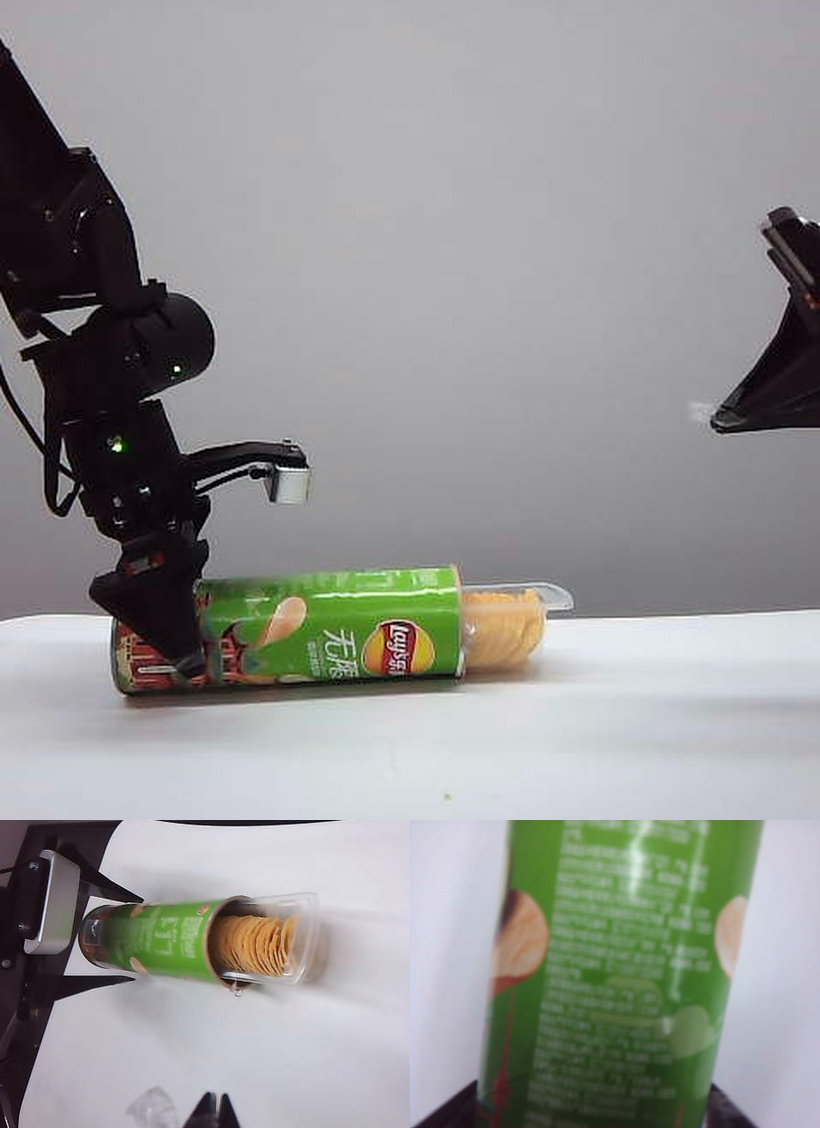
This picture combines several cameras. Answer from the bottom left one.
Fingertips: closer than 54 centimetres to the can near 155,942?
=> Yep
